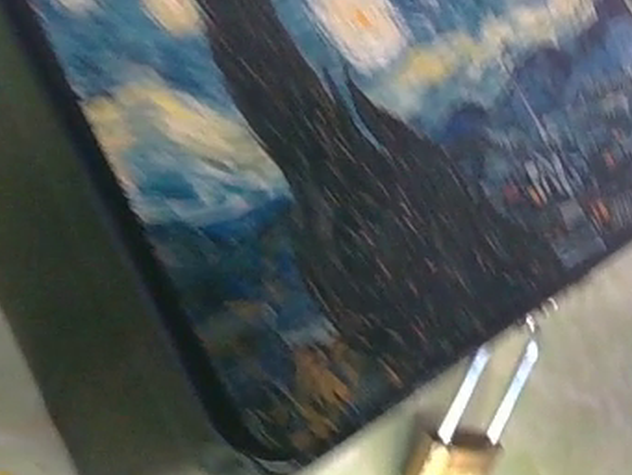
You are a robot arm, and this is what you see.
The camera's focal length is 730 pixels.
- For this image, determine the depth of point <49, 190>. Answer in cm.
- About 14.7 cm
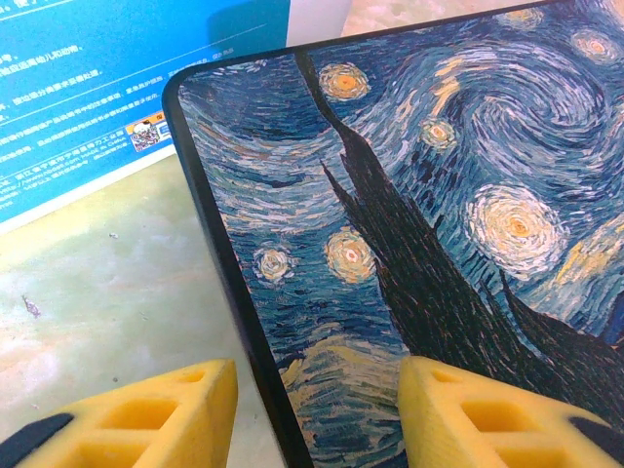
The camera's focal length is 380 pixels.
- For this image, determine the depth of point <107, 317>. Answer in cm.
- About 17.0 cm
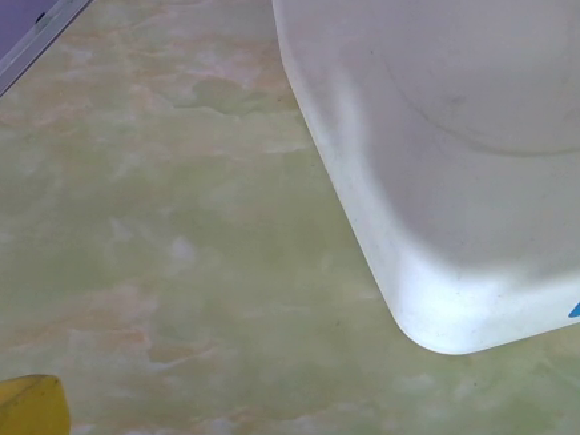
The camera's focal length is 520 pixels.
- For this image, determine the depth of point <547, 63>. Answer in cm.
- About 7.0 cm
